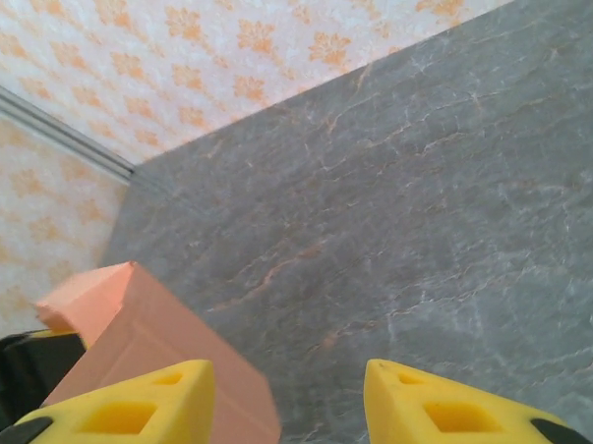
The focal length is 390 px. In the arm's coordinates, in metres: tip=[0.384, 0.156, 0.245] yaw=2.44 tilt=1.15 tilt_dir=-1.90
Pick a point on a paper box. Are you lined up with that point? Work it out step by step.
Paper box: at (137, 329)
Spot straight below the gripper: (516, 436)
Offset right in the image ~ -0.097 m
Offset up in the image ~ 0.036 m
Image right, in the arm's axes = (cos(yaw), sin(yaw)) = (cos(2.44), sin(2.44)) = (-0.764, 0.645)
Image up, in the arm's axes = (-sin(yaw), cos(yaw)) = (-0.645, -0.764)
Move = offset right * image right + offset up * image up = -0.097 * (-0.764, 0.645) + 0.036 * (-0.645, -0.764) = (0.051, -0.090) m
Goal = tip + move = (0.384, 0.156) + (0.051, -0.090) = (0.435, 0.066) m
Distance to move = sqrt(0.051**2 + (-0.090)**2) = 0.103 m
Lined up (within 0.02 m)? 0.103 >= 0.02, so no
